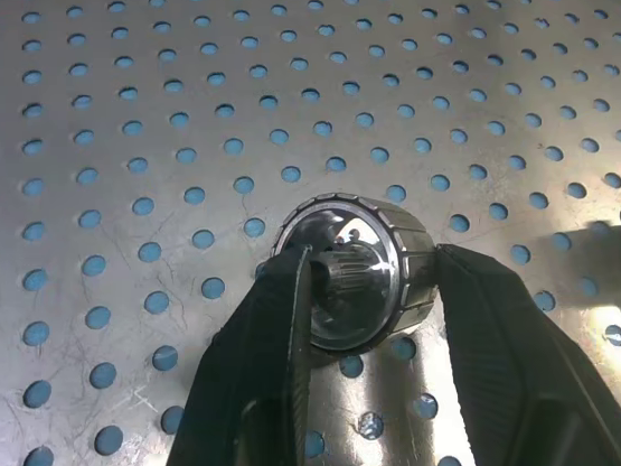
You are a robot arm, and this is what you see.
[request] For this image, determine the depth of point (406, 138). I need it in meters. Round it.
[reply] around 0.16 meters
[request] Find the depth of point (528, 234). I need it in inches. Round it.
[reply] around 6 inches
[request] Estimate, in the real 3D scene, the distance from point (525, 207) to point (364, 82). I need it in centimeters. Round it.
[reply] around 8 centimeters
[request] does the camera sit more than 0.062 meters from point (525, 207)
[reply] yes
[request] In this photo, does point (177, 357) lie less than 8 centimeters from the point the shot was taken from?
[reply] no
